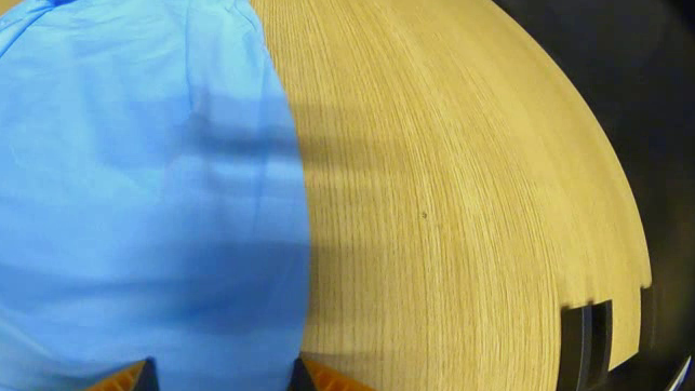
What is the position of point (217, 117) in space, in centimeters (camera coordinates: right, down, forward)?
(-6.9, -5.1, 18.0)

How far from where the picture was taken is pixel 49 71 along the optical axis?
0.163m

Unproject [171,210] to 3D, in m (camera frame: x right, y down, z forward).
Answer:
(-0.080, 0.007, 0.145)

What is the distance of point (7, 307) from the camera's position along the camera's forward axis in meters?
0.093

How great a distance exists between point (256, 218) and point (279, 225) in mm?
11

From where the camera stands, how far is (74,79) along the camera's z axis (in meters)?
0.166

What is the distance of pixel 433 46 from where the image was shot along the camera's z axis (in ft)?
0.996

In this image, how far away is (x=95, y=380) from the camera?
9.8 centimetres

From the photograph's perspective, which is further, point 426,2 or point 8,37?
point 426,2

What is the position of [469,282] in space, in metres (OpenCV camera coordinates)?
(0.071, 0.051, 0.182)

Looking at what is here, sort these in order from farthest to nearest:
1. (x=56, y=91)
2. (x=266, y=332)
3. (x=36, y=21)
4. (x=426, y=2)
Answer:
(x=426, y=2), (x=36, y=21), (x=56, y=91), (x=266, y=332)

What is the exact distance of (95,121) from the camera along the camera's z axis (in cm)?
15.5

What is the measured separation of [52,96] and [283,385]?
9.22 inches

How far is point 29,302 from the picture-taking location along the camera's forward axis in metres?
0.099

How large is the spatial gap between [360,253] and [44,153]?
0.181 m

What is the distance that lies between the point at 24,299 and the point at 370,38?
323 millimetres

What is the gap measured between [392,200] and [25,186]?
200mm

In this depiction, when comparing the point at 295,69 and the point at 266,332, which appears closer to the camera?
the point at 266,332

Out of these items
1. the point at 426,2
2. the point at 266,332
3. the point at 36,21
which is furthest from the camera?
the point at 426,2

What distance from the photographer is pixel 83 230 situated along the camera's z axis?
125 millimetres

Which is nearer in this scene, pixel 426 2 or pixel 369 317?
pixel 369 317

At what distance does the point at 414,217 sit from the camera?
7.49 inches

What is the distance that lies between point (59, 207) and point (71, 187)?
0.046 ft
